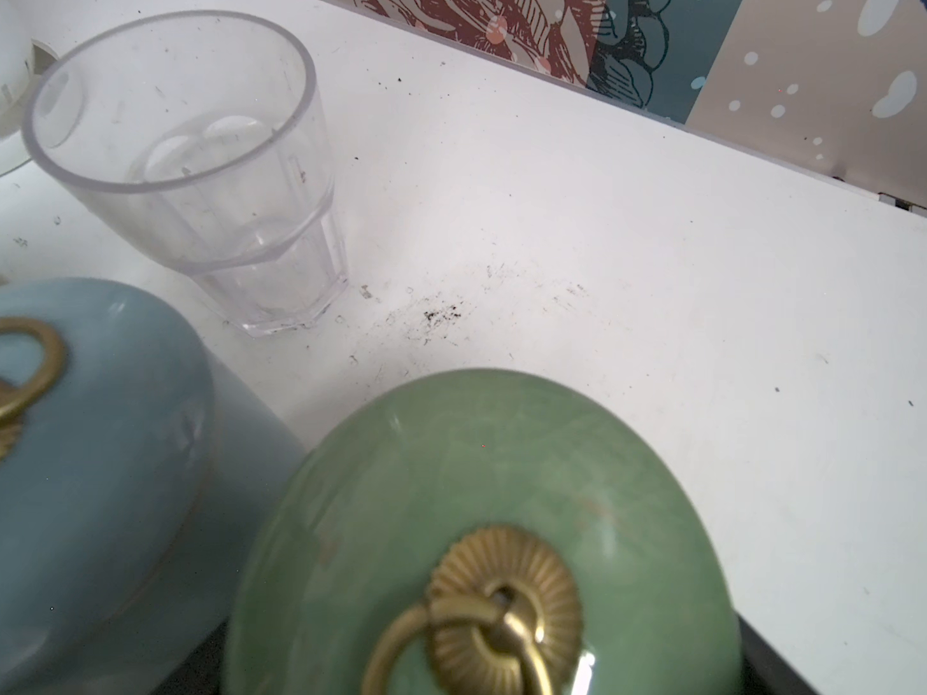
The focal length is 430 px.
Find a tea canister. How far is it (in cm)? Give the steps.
Position in the image: (547, 569)
Edge pixels: (253, 553), (713, 553)
Size in the image = 713 - 253 = 460 px
Physical size ≈ 7.1 cm
Depth = focal length × physical size / size in the image = 430 × 7.1 / 460 = 6.6 cm
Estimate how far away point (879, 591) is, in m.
0.157
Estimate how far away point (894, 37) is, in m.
0.257
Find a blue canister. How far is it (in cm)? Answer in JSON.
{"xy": [89, 466], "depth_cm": 7.9}
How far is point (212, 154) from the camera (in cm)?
18.1
